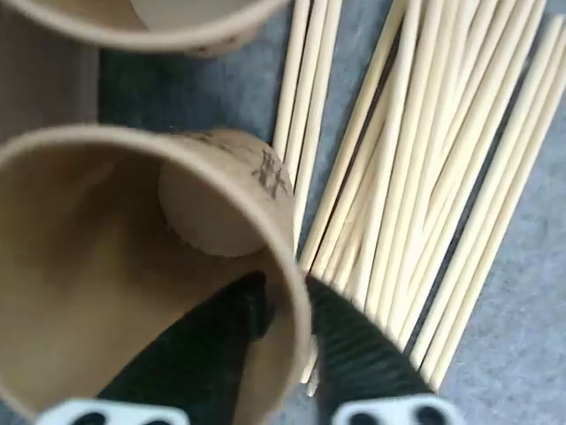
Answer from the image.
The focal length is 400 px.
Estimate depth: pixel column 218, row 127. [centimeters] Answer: About 15.7 cm
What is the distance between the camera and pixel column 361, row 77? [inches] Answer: About 6.2 in
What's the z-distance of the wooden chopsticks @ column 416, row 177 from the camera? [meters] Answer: About 0.165 m
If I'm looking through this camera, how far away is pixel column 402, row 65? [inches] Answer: About 6.1 in
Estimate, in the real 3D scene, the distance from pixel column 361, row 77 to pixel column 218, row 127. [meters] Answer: About 0.060 m
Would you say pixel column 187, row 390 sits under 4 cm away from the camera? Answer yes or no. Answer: No
